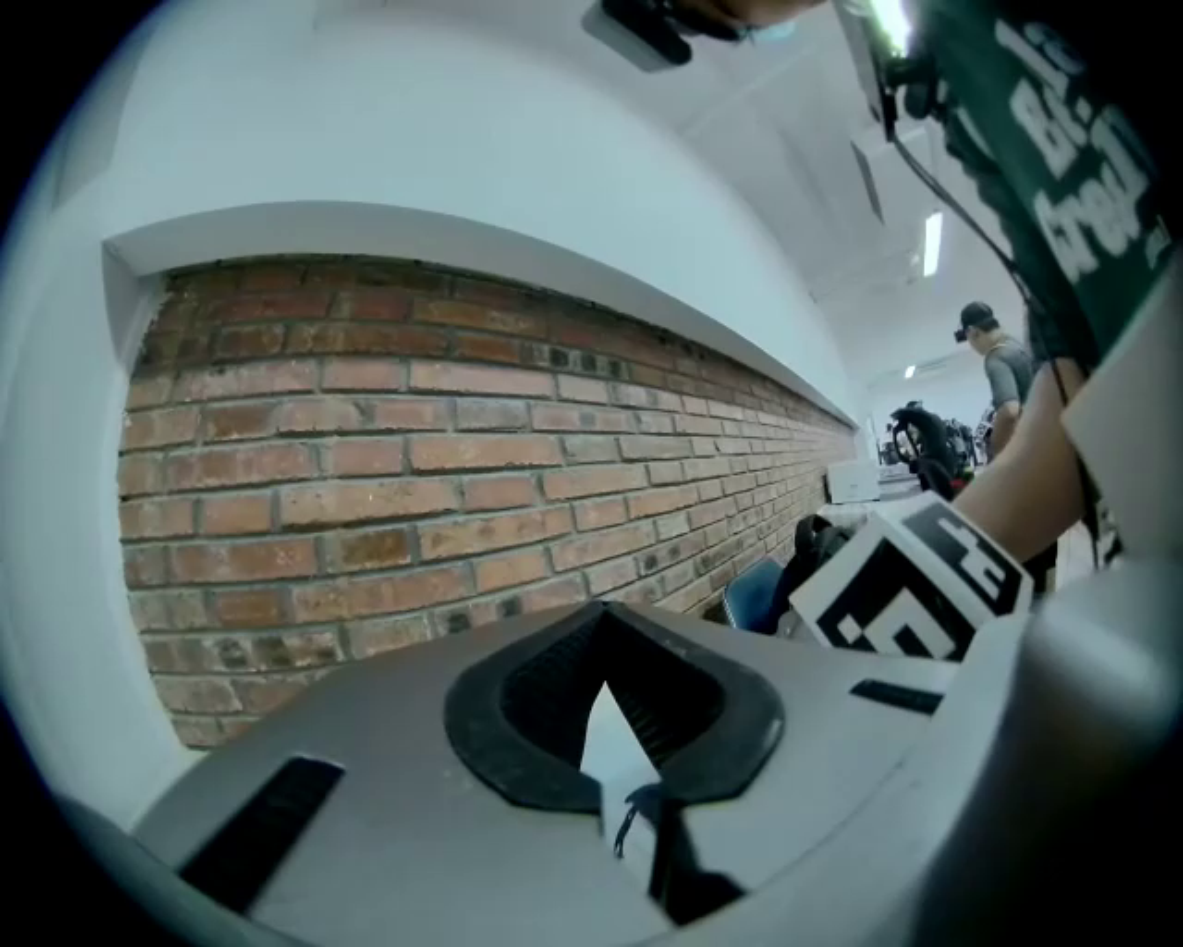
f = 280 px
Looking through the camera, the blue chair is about five hundred seventy millimetres away.
